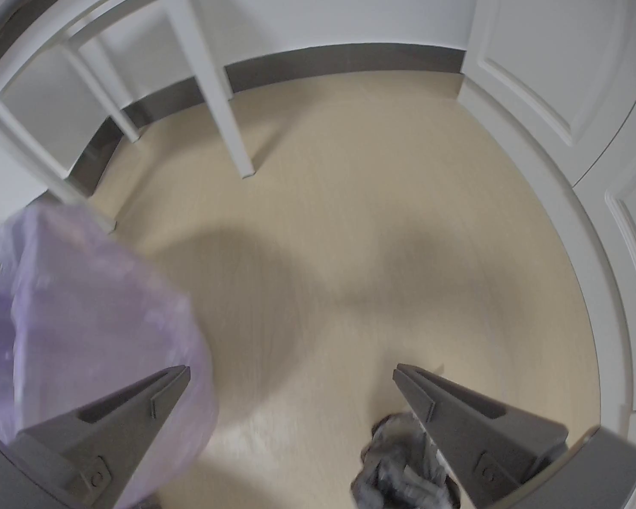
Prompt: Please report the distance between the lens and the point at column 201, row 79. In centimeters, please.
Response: Around 21.8 cm.

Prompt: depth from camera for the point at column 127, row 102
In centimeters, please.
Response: Around 45.3 cm.

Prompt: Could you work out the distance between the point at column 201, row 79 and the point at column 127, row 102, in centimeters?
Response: Around 55.8 cm.

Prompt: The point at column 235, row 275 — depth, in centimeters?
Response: Around 31.0 cm.

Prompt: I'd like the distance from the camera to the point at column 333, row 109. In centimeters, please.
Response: Around 48.5 cm.

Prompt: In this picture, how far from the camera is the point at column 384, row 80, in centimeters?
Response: Around 55.9 cm.

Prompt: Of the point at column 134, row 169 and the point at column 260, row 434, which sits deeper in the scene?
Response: The point at column 134, row 169.

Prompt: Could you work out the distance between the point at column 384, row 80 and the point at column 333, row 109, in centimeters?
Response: Around 25.2 cm.

